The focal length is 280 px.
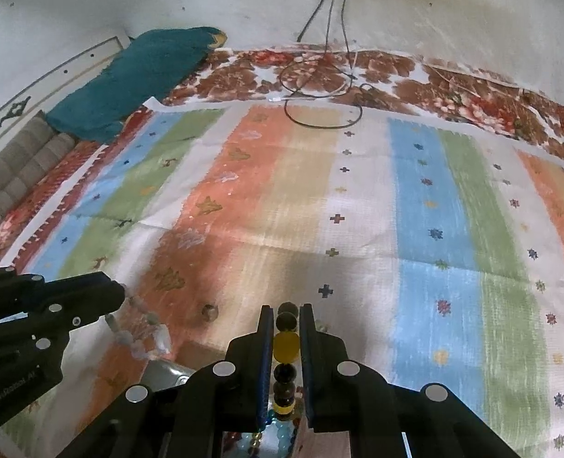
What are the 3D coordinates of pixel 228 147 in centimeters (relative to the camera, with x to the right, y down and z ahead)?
(-10.4, -15.8, 52.5)

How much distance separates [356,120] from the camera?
1.858 ft

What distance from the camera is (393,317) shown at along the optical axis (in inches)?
11.00

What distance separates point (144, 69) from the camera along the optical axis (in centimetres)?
70.6

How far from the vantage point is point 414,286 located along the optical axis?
301 millimetres

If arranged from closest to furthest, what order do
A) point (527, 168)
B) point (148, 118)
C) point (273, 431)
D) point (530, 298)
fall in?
point (273, 431), point (530, 298), point (527, 168), point (148, 118)

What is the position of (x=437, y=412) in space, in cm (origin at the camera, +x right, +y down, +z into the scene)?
(4.0, 4.7, 5.4)

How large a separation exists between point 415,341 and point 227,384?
0.256 m

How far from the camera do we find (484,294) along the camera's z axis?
0.925ft

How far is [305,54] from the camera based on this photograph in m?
0.807

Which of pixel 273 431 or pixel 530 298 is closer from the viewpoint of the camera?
pixel 273 431

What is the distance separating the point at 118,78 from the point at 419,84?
88.7 cm

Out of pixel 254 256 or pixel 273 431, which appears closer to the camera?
pixel 273 431

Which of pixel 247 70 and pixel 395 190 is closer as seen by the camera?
pixel 395 190

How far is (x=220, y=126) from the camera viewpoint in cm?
58.7

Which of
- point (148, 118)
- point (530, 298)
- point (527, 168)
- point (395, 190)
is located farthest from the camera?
point (148, 118)

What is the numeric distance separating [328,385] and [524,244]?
0.449 m

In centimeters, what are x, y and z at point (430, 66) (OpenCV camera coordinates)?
(45.3, -51.9, 69.0)

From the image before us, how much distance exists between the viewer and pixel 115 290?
0.138 m

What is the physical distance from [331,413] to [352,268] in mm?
274

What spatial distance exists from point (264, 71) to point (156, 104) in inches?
13.15

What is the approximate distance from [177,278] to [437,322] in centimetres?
31.4

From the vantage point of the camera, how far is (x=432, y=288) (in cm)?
29.6
